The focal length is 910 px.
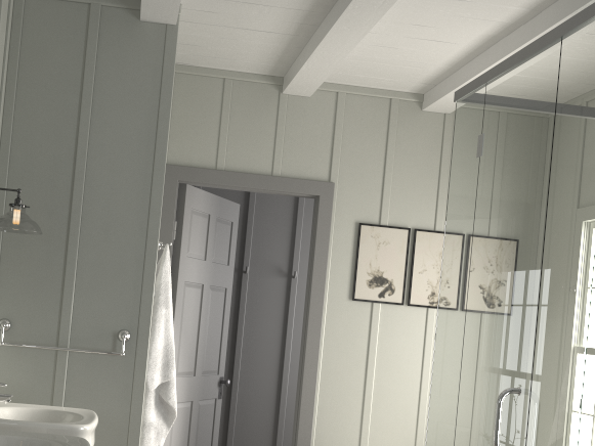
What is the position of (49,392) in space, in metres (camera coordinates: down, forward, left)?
(0.77, 4.02, 1.13)

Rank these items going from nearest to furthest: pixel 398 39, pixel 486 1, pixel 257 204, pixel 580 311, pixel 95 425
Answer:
1. pixel 580 311
2. pixel 95 425
3. pixel 486 1
4. pixel 398 39
5. pixel 257 204

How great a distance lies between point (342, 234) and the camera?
5407mm

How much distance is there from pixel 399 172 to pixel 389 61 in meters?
0.79

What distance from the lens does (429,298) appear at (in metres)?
5.46

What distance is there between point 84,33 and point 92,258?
1.04 metres

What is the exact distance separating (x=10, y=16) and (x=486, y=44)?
2.25 meters

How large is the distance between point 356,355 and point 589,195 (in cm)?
289

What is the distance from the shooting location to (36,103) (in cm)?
413

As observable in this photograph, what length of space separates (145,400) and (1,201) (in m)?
1.15

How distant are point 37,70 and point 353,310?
231cm

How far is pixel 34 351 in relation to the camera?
13.2ft

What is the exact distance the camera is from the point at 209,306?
5.67m

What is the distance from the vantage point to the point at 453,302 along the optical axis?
3.57m

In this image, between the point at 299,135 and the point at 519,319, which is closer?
the point at 519,319

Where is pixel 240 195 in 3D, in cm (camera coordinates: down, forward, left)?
(-20, 664, 42)

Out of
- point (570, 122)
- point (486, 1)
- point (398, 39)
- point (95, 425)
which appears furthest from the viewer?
point (398, 39)

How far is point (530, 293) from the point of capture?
2.91 meters

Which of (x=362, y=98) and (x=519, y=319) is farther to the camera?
(x=362, y=98)

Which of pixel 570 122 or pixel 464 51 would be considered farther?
pixel 464 51

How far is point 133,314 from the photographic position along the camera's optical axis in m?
4.13

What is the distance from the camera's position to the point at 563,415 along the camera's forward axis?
2.61 m

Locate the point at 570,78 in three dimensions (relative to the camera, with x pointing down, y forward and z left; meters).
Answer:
(-0.43, 2.85, -0.82)
